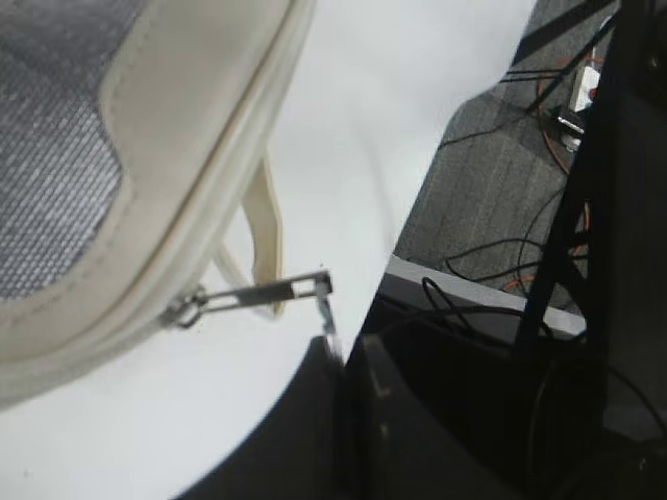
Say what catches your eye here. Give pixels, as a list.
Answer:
- small silver slider [188,308]

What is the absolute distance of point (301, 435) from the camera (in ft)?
0.254

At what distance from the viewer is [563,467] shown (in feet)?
1.177

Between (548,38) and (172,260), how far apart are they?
1.128m

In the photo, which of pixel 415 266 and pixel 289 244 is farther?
pixel 415 266

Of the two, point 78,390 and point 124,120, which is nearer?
point 124,120

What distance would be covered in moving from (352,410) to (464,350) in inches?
18.60

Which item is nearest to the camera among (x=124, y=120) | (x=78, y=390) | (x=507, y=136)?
(x=124, y=120)

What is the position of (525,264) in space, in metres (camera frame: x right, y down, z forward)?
(0.469, 0.076, 1.259)

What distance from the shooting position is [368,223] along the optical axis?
0.298 meters

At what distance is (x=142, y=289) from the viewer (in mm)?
118

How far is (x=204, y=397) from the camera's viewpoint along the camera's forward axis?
25.4cm

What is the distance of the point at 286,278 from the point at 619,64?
28.1 cm

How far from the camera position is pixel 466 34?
13.35 inches

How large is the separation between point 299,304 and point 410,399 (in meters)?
0.191

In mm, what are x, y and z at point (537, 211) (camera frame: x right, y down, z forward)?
(513, -53, 1299)

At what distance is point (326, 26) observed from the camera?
300mm

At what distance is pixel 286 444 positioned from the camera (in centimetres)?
7.5
